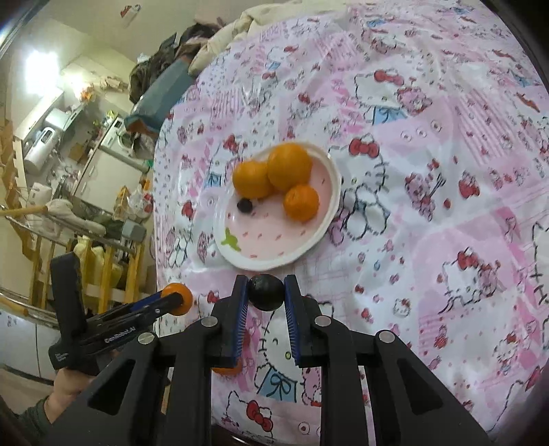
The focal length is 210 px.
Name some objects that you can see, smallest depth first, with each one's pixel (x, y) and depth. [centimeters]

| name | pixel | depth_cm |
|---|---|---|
| pink plate | [265, 238] | 29.0 |
| white plastic bag | [140, 204] | 178.3 |

